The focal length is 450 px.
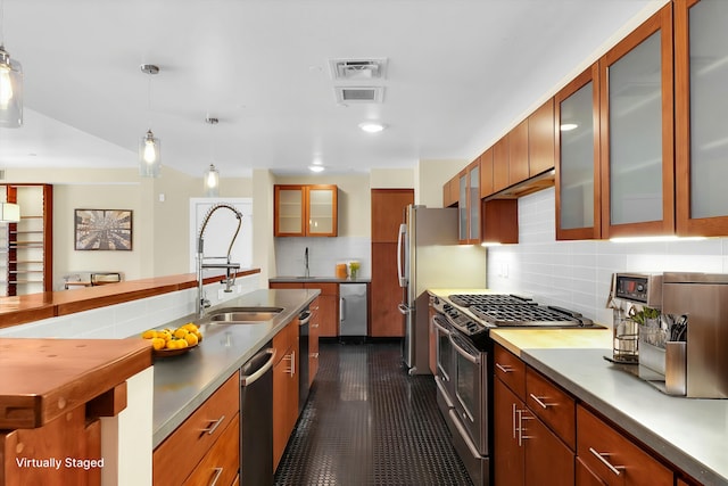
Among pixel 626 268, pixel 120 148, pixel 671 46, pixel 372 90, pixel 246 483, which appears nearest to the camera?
pixel 671 46

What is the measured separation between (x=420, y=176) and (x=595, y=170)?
355cm

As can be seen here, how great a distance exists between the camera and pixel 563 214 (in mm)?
2180

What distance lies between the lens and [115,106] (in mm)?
3484

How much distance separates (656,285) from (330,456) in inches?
88.4

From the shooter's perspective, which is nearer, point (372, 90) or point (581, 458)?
point (581, 458)

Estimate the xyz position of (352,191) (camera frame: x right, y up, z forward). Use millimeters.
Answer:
(-181, 776, 6754)

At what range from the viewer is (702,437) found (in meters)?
0.99

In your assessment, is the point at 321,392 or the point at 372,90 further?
the point at 321,392

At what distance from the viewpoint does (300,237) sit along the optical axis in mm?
6684

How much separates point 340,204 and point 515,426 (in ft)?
16.6

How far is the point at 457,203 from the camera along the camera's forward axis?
4.69 metres

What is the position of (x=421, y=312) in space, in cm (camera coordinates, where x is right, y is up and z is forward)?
(60, -72, 465)

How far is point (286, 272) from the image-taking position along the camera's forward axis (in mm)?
6715

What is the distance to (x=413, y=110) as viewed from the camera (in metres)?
3.53

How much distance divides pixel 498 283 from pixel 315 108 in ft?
7.70

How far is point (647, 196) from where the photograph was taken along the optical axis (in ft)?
5.00

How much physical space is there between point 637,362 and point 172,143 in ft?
15.3

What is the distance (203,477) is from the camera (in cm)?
134

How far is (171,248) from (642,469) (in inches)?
275

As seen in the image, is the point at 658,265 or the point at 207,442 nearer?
the point at 207,442

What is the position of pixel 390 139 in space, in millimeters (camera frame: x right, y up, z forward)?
(267, 1036, 4461)

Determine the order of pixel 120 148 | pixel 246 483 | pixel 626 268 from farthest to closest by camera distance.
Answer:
pixel 120 148 → pixel 626 268 → pixel 246 483
